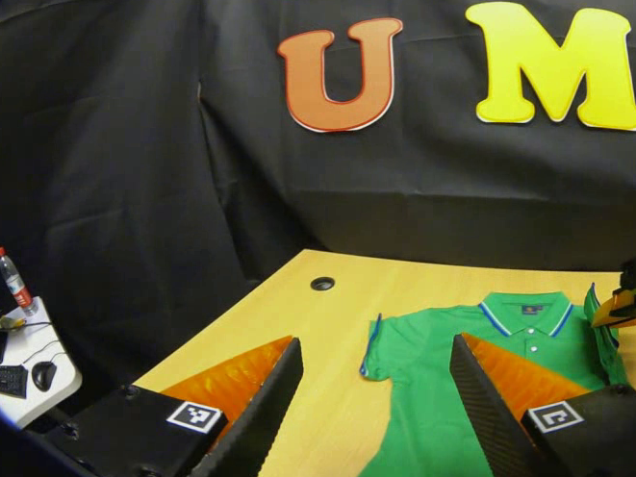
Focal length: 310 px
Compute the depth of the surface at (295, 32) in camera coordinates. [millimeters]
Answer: About 580 millimeters.
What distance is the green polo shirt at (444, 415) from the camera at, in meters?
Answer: About 0.287 meters.
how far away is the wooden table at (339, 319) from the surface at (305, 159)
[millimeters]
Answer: About 410 millimeters.
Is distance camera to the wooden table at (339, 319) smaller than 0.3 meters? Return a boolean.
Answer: False
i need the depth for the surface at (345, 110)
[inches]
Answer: About 23.7 inches.
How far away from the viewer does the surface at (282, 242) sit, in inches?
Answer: About 33.9 inches.
